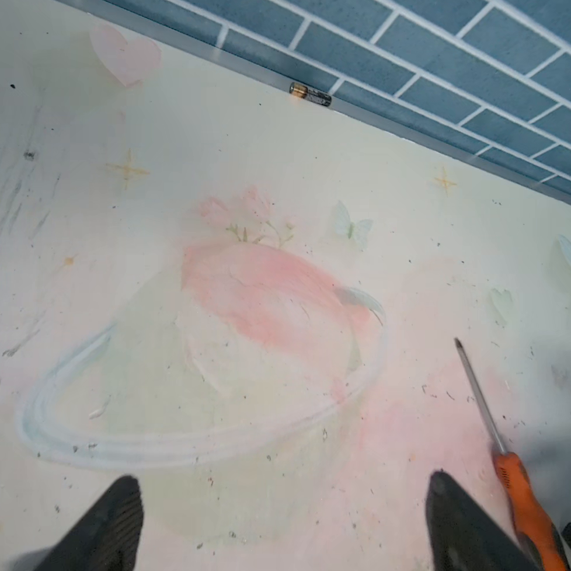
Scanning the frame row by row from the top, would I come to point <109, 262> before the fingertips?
yes
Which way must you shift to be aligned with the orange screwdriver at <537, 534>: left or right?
right
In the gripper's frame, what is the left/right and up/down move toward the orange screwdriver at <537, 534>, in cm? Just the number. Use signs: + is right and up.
22.2, -25.2
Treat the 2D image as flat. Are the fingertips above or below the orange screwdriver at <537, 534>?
above
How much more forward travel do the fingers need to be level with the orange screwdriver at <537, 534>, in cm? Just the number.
13.7
